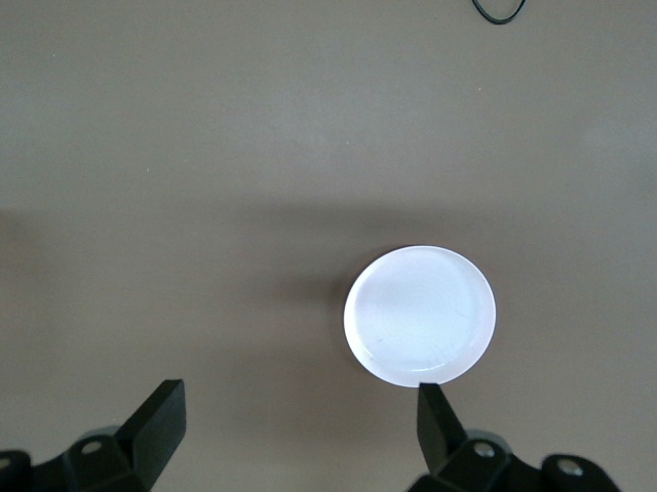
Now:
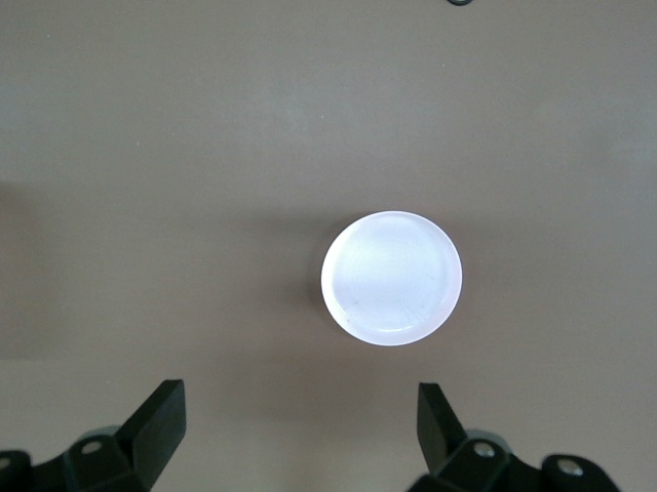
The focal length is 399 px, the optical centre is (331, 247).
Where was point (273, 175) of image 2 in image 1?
[293, 205]
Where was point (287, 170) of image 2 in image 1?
[309, 200]
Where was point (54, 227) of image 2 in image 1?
[59, 257]
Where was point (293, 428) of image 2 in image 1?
[310, 470]
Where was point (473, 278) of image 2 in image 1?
[507, 315]
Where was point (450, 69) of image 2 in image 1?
[486, 92]
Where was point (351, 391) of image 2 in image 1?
[373, 432]
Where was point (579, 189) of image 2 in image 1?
[624, 221]
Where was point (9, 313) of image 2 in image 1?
[10, 347]
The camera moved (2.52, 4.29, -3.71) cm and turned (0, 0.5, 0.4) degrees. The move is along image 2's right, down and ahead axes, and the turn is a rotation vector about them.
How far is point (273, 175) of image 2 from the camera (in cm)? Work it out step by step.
In image 1: (293, 205)
Lens distortion: small
Corrected for the turn = (293, 205) rotated by (0, -0.5, -0.4) degrees = (289, 205)
Parallax in y = 205 - 175 = 30 px
Pixels from centre = 205 - 247 = -42 px
Depth = (focal length · move down - pixels from centre · move ahead) / parallax = (399 · 4.29 - (-42) · (-3.71)) / 30 = (1711.71 - 155.82) / 30 = 1555.89 / 30 = 51.9 cm
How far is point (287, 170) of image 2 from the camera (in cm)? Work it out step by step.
In image 1: (309, 200)
Lens distortion: small
Corrected for the turn = (309, 200) rotated by (0, -0.5, -0.4) degrees = (305, 200)
Parallax in y = 200 - 170 = 30 px
Pixels from centre = 200 - 247 = -47 px
Depth = (focal length · move down - pixels from centre · move ahead) / parallax = (399 · 4.29 - (-47) · (-3.71)) / 30 = (1711.71 - 174.37) / 30 = 1537.34 / 30 = 51.2 cm
